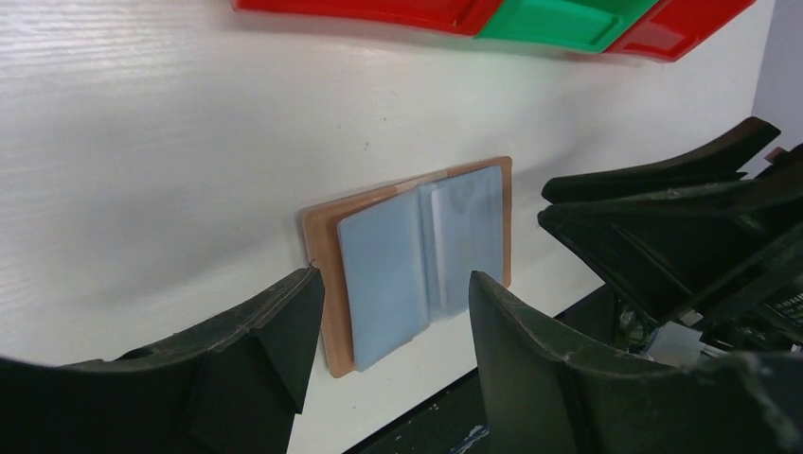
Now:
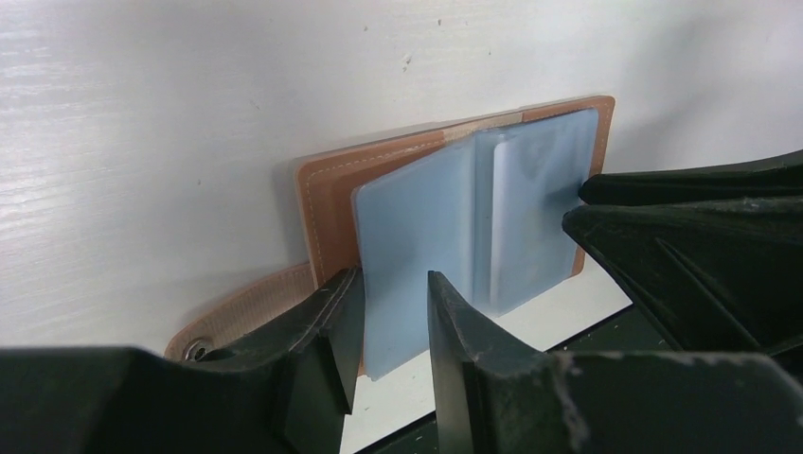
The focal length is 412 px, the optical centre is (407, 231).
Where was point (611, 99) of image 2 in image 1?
[508, 158]
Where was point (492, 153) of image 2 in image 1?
[430, 197]
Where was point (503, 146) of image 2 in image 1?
[436, 192]
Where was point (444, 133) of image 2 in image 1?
[397, 187]
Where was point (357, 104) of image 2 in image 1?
[337, 172]
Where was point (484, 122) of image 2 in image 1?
[422, 178]
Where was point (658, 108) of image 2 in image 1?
[546, 161]
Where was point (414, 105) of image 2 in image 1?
[374, 171]
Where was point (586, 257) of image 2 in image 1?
[515, 275]
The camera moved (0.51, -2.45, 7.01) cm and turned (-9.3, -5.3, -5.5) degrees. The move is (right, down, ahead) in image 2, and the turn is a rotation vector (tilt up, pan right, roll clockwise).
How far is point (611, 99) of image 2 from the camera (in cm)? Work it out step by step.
In image 1: (508, 158)
Lens distortion: small
Without the rotation = (508, 158) rotated by (9.3, 5.3, 5.5) degrees = (565, 96)
Disparity in x = 565 − 611 = -46 px
Pixels from centre = 565 − 407 = 158 px
Depth = (focal length × move right − pixels from centre × move ahead) ÷ disparity = (412 × 0.51 − 158 × 7.01) ÷ (-46) = (210.12 − 1107.58) ÷ (-46) = -897.46 ÷ (-46) = 19.5 cm
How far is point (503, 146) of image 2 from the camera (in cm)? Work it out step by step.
In image 1: (436, 192)
Lens distortion: small
Without the rotation = (436, 192) rotated by (9.3, 5.3, 5.5) degrees = (483, 127)
Disparity in x = 483 − 503 = -20 px
Pixels from centre = 483 − 407 = 76 px
Depth = (focal length × move right − pixels from centre × move ahead) ÷ disparity = (412 × 0.51 − 76 × 7.01) ÷ (-20) = (210.12 − 532.76) ÷ (-20) = -322.64 ÷ (-20) = 16.1 cm
